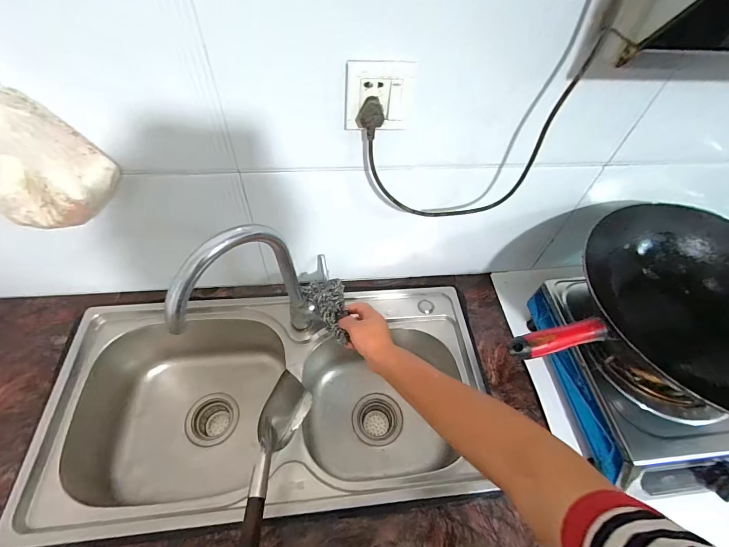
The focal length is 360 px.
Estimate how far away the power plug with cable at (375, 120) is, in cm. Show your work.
Opposite edges: (356, 117), (601, 47)
True size: about 34.8 cm
Size in pixels = sqrt((601 - 356)^2 + (117 - 47)^2) = 255 px
Depth = focal length * true size / size in pixels = 360 * 34.8 / 255 = 49.1 cm
